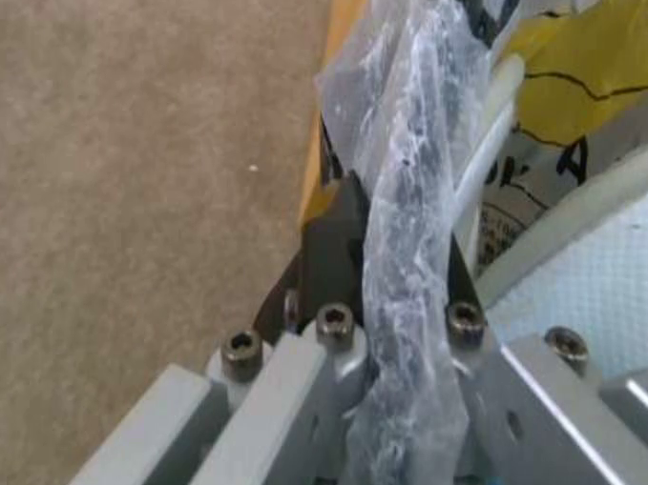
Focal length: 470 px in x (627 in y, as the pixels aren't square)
depth separation the point at column 63, row 352 to the point at column 215, row 171 = 0.107 m
the point at column 504, row 289 z distance from camera = 0.142 m
the point at column 373, row 409 depth (from camera) = 0.101 m
